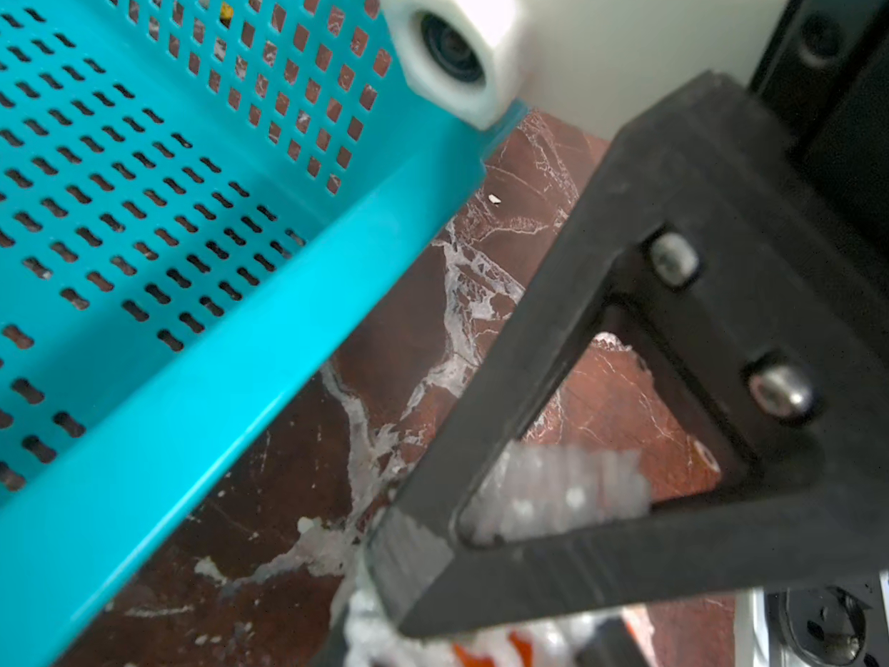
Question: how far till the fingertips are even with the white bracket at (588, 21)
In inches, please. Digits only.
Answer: 1.4

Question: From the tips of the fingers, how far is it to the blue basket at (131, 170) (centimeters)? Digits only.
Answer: 19.5

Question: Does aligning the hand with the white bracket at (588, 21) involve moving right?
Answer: Yep

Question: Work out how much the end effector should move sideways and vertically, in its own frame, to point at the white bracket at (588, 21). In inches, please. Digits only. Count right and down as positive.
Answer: (0.8, -3.7)

